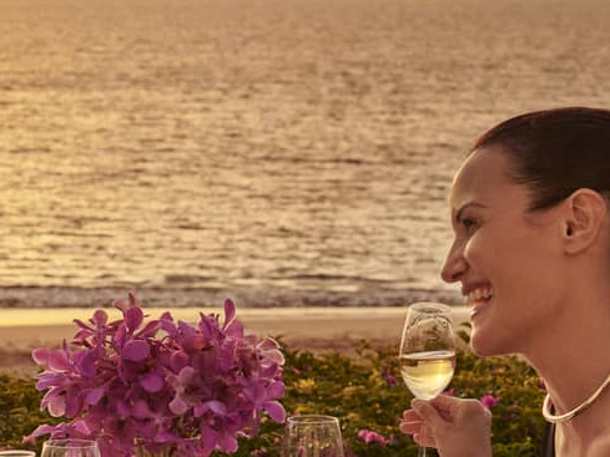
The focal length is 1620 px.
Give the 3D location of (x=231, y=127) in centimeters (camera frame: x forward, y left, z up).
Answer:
(5959, 270, 368)

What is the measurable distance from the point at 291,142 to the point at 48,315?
3529cm

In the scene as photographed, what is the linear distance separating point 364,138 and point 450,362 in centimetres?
5326

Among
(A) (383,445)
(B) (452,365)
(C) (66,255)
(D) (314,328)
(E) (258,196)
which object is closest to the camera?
(B) (452,365)

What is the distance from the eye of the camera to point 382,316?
809 inches

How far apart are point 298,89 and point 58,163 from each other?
100ft

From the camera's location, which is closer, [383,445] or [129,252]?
[383,445]

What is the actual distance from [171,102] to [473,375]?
63.4 meters

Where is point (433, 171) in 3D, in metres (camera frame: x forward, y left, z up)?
(47.20, -3.59, 1.61)

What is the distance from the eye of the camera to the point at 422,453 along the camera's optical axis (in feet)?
14.0

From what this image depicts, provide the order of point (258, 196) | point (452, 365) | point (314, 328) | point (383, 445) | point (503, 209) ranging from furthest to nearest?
point (258, 196) > point (314, 328) > point (383, 445) > point (452, 365) > point (503, 209)

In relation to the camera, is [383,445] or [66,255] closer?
[383,445]

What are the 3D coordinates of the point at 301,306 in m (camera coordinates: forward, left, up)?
(24.46, 0.06, -1.18)

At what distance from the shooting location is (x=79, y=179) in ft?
145

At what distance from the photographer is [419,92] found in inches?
3026

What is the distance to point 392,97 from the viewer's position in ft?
241

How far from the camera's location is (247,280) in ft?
88.9

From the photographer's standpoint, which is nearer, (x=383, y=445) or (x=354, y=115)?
(x=383, y=445)

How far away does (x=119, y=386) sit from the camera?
11.6ft

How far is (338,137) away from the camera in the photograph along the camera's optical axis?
5682 cm

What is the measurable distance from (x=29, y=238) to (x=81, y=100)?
39059 mm

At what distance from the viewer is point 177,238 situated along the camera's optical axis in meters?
32.9

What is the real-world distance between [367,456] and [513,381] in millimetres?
1601
